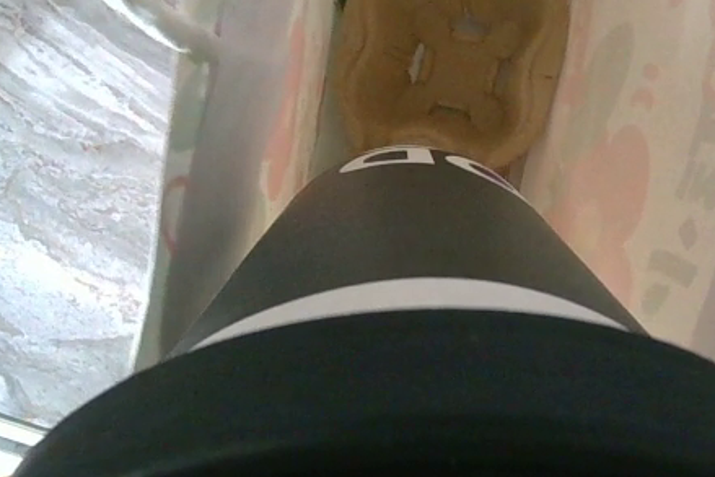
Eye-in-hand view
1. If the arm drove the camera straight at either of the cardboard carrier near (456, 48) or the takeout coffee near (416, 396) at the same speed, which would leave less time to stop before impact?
The takeout coffee
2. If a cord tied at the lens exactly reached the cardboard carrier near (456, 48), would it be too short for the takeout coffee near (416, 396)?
No
